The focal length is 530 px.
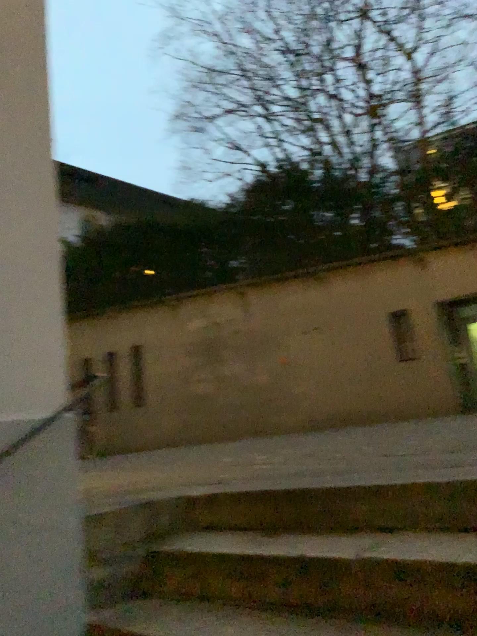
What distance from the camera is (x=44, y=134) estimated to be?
2143 mm

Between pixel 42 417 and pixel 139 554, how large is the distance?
0.63 m

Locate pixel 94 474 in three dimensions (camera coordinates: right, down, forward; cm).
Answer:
(-67, 77, 251)

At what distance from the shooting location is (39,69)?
2.21 m

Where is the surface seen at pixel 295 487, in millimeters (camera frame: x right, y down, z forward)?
(220, 664, 2008)

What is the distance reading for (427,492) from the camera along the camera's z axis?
1769 millimetres

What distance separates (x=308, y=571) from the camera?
1728mm

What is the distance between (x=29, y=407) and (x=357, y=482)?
1.21 m

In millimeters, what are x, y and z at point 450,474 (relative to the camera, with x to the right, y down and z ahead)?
(711, 547, 1778)

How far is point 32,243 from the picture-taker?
78.7 inches

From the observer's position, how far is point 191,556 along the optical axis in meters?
2.06

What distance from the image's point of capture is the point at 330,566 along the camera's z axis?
1691 millimetres

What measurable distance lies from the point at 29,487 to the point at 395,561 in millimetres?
1226

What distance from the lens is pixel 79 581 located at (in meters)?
1.90

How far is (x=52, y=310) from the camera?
1.97 m

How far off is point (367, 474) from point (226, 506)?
1.95 ft

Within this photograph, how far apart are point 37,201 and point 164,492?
132cm
